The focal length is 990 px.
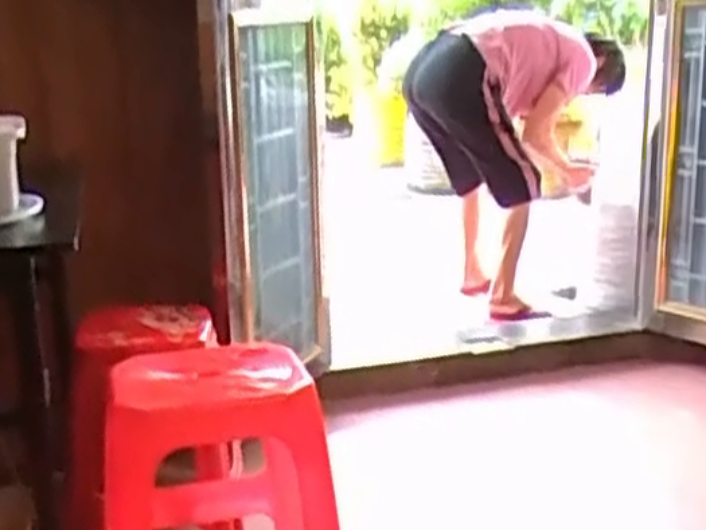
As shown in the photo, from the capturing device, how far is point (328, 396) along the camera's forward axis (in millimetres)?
2674

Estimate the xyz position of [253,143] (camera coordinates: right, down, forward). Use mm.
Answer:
(-230, -282, 2279)

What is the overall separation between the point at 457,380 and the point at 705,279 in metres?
0.744

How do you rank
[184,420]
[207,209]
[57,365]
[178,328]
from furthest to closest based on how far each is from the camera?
[207,209] → [178,328] → [57,365] → [184,420]

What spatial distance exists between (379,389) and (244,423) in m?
1.161

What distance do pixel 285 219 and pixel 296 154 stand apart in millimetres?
167

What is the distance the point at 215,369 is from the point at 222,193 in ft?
2.336

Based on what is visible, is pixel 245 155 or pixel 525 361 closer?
pixel 245 155

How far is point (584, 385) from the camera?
111.69 inches

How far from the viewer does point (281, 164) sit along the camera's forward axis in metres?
2.404

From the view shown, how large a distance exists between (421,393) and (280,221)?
0.656 meters

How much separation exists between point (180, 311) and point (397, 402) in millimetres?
829

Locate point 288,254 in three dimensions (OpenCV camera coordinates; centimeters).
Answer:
(-16.4, -2.6, 249.9)

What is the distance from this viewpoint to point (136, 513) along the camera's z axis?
1540 millimetres

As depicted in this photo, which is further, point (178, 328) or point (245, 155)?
point (245, 155)

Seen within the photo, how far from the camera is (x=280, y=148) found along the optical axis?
238.5cm

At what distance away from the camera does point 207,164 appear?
2.166 m

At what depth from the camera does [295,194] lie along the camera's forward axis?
2.478 m

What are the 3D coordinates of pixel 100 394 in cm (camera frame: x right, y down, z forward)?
(-46.7, 24.0, 180.8)

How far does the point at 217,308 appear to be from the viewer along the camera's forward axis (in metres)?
2.227

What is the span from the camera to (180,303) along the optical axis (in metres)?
2.190

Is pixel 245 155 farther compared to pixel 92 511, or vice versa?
pixel 245 155

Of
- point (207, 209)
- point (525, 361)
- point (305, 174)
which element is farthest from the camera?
point (525, 361)
